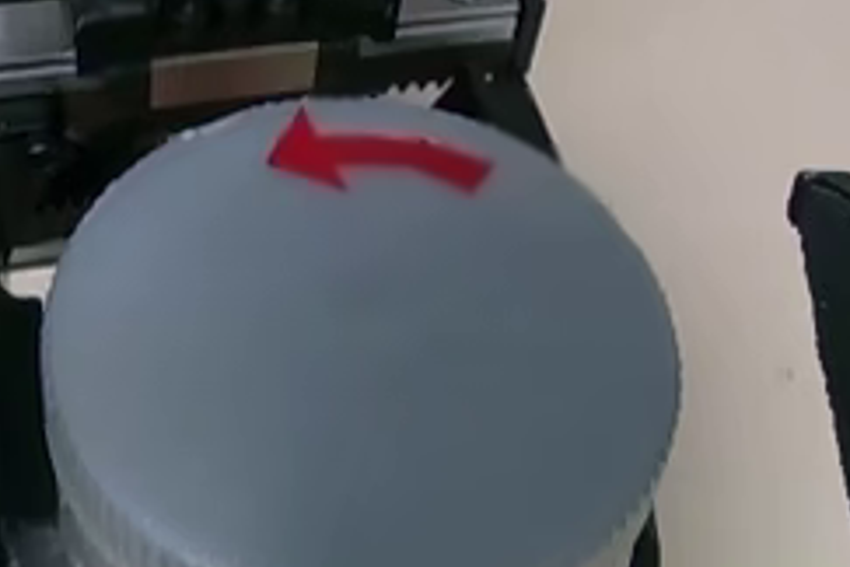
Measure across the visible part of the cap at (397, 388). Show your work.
True size: about 4.8 cm
Opposite edges: (47, 388), (676, 388)
Size in pixels = 676 - 47 = 629 px
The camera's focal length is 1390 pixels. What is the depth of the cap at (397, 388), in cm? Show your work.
Distance = focal length * true size / size in pixels = 1390 * 4.8 / 629 = 10.6 cm
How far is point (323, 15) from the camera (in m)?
0.156
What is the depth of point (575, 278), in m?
0.113
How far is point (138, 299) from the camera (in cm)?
11.1
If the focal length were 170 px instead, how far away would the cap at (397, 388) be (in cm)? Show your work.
Distance = focal length * true size / size in pixels = 170 * 4.8 / 629 = 1.3 cm
